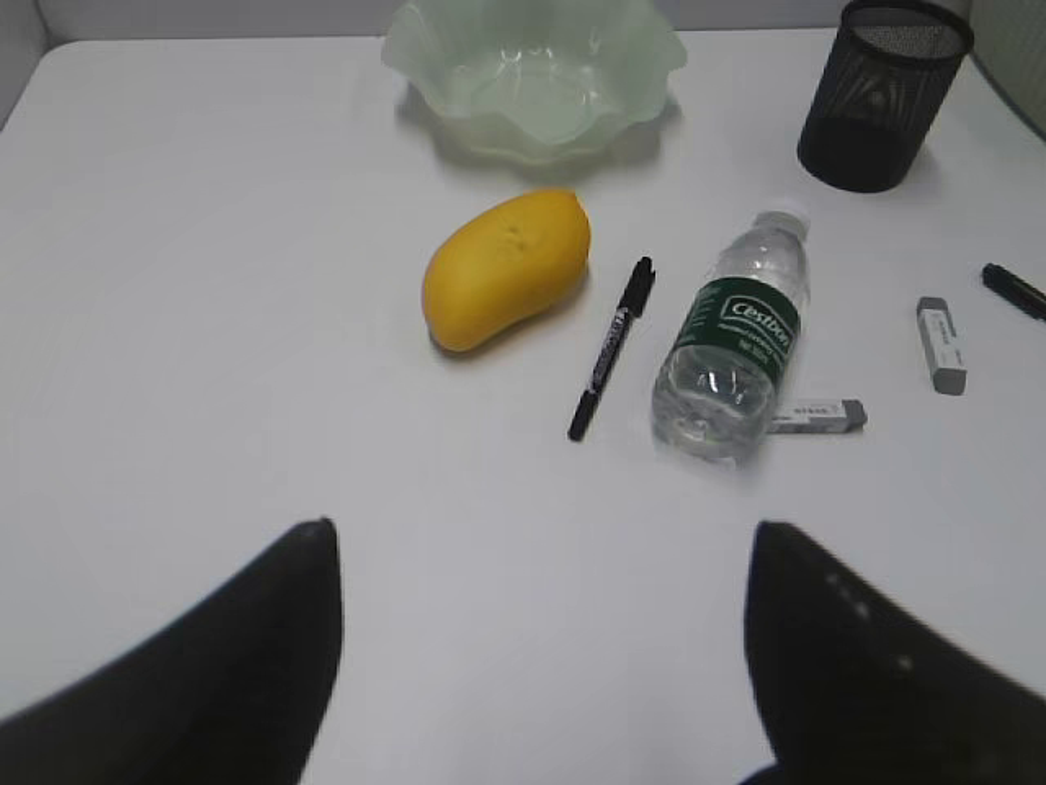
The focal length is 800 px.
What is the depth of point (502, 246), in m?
0.435
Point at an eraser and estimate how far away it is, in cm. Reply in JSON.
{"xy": [938, 334], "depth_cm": 46.5}
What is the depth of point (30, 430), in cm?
41.5
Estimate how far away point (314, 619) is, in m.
0.108
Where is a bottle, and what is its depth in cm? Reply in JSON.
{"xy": [724, 367], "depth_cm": 38.9}
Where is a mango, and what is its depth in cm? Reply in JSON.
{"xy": [517, 257], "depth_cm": 43.4}
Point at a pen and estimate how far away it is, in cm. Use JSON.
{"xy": [630, 309], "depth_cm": 47.1}
